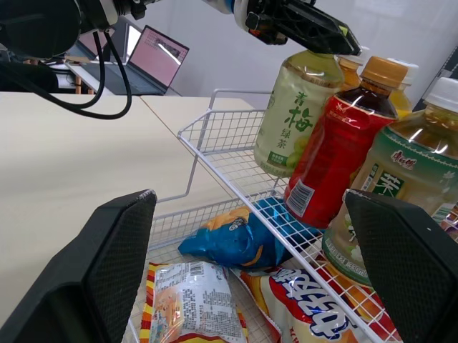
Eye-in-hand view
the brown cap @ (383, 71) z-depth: 203 mm
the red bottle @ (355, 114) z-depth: 208 mm
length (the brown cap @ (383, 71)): 28 mm
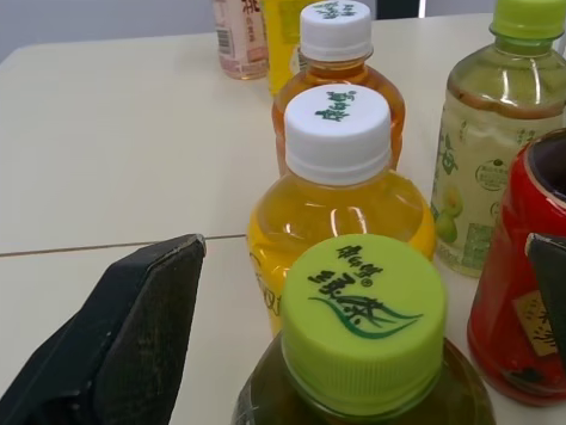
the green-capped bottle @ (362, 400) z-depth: 74 mm
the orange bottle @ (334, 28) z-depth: 186 mm
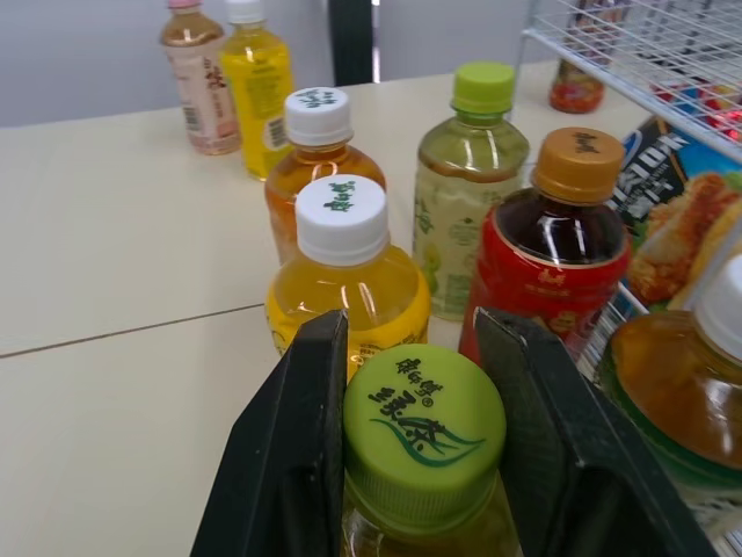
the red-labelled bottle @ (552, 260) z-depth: 176 mm
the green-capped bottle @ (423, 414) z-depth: 79 mm
